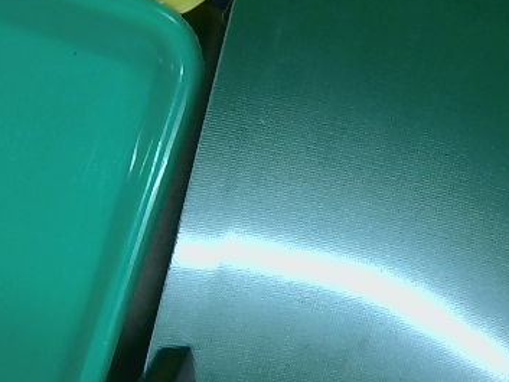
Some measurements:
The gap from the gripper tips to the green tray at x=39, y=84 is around 22 cm.
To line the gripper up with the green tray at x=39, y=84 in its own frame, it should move 15 cm left and 6 cm up.
